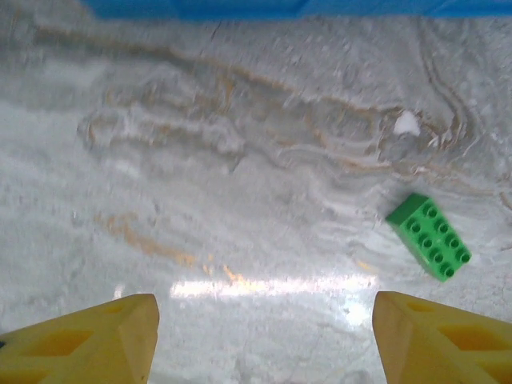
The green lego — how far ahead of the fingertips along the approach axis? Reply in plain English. 12 centimetres forward.
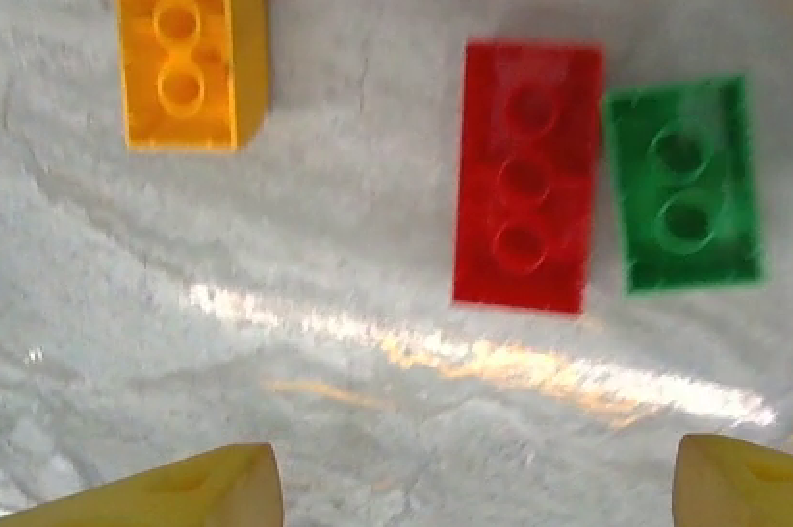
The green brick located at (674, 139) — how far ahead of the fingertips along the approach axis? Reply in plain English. 9 centimetres forward.
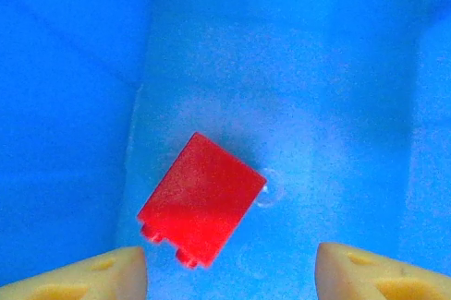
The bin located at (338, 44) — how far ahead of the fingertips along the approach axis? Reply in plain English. 10 centimetres forward.
